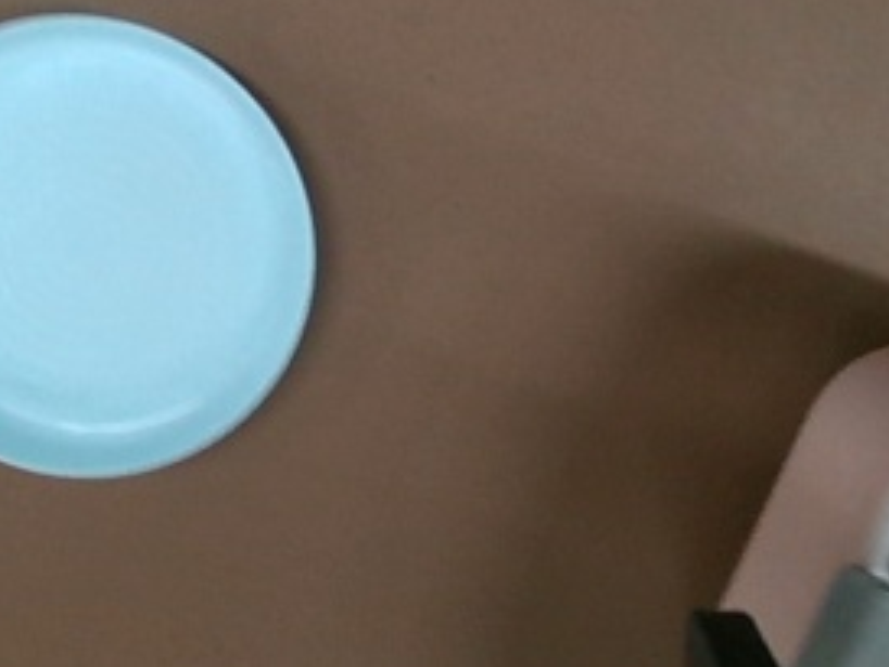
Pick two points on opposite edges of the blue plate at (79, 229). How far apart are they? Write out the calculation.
True span ≈ 18.7 cm
Opposite edges: (79, 17), (79, 476)
Apparent span = 476 - 17 = 459 px
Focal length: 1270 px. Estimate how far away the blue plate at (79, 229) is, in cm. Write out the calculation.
Distance from the camera = focal length · true span / apparent span = 1270 · 18.7 / 459 = 51.7 cm
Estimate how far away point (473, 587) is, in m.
0.547
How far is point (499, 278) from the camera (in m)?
0.525
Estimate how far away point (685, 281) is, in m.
0.528
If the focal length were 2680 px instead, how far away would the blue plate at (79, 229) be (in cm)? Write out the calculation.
Distance from the camera = focal length · true span / apparent span = 2680 · 18.7 / 459 = 109.2 cm
